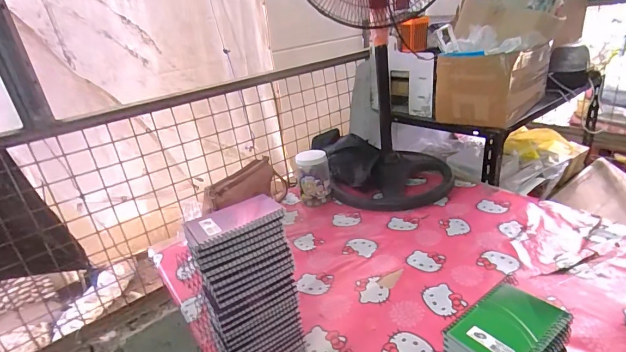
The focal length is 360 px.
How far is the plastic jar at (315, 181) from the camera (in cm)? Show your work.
Edge pixels: (310, 150), (317, 205)
Real size ≈ 17.7 cm
Size in the image = √((317 − 310)² + (205 − 150)²) = 55 px
Depth = focal length × real size / size in the image = 360 × 17.7 / 55 = 115.9 cm
